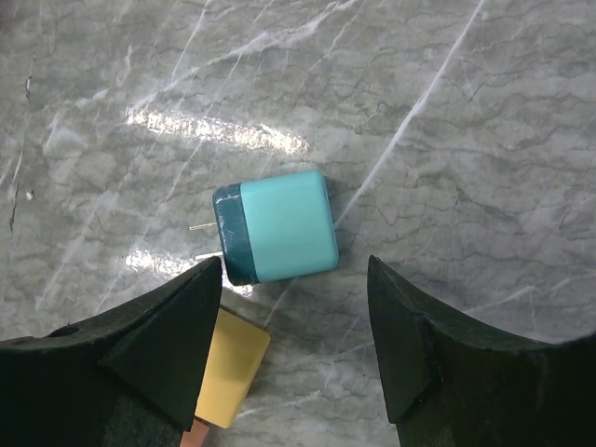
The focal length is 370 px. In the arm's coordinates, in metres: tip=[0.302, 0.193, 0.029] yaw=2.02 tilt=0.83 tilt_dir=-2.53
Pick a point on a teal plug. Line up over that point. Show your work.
Teal plug: pixel (279, 226)
Going straight down, the gripper lands at: (291, 266)
Gap right in the picture ~ -0.003 m
Gap up in the picture ~ 0.016 m
Picture right, in the arm's axes = (cos(yaw), sin(yaw)) = (cos(2.02), sin(2.02)) = (-0.434, 0.901)
Picture up, in the arm's axes = (-sin(yaw), cos(yaw)) = (-0.901, -0.434)
Move = gap right * picture right + gap up * picture up = -0.003 * (-0.434, 0.901) + 0.016 * (-0.901, -0.434) = (-0.013, -0.010) m
New position = tip + move = (0.302, 0.193) + (-0.013, -0.010) = (0.289, 0.183) m
Distance to move = sqrt((-0.013)**2 + (-0.010)**2) = 0.016 m
Lined up already (within 0.02 m)? 0.016 < 0.02, so yes
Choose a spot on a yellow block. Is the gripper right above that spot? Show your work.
Yellow block: pixel (231, 365)
Going straight down, the gripper lands at: (291, 266)
Gap right in the picture ~ -0.024 m
Gap up in the picture ~ -0.042 m
Picture right, in the arm's axes = (cos(yaw), sin(yaw)) = (cos(2.02), sin(2.02)) = (-0.434, 0.901)
Picture up, in the arm's axes = (-sin(yaw), cos(yaw)) = (-0.901, -0.434)
Move = gap right * picture right + gap up * picture up = -0.024 * (-0.434, 0.901) + (-0.042) * (-0.901, -0.434) = (0.048, -0.003) m
New position = tip + move = (0.302, 0.193) + (0.048, -0.003) = (0.350, 0.190) m
Distance to move = sqrt(0.048**2 + (-0.003)**2) = 0.048 m
Lined up (within 0.02 m)? 0.048 >= 0.02, so no
